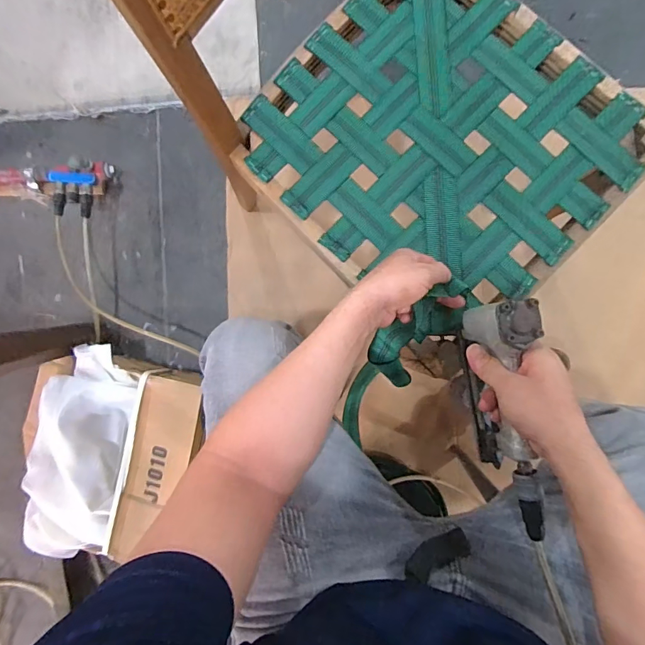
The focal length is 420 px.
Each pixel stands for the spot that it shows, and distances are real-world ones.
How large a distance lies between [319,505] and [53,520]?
682mm

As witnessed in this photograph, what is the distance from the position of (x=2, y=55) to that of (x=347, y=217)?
108.4cm

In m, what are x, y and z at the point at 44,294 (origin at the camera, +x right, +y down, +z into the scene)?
(-0.689, -0.069, 1.034)

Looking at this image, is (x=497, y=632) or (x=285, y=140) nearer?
(x=497, y=632)

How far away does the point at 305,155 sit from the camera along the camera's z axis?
570mm

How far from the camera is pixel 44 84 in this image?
3.411 feet

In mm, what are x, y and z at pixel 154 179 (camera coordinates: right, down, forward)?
(-412, -352, 1025)

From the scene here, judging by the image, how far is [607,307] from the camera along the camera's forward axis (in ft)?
3.18

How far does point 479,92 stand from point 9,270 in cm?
114.1

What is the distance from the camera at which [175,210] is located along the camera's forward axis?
1031 mm

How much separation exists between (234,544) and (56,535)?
0.74 meters

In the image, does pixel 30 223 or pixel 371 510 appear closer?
pixel 371 510

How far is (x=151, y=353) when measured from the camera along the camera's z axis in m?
1.02

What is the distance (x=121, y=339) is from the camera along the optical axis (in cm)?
102.7

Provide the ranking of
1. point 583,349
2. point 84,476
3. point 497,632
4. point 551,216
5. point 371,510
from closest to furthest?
point 497,632, point 371,510, point 551,216, point 84,476, point 583,349

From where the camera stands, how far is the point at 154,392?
0.86m

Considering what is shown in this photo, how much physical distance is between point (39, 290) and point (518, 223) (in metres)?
1.07

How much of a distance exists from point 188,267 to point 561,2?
1.08 meters

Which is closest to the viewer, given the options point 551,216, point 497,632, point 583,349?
point 497,632

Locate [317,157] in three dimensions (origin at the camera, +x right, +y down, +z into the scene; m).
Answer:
(-0.007, -0.225, 0.569)

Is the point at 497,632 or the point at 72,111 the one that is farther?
the point at 72,111

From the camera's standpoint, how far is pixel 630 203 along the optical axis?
3.037ft

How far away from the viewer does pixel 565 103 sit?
560 millimetres
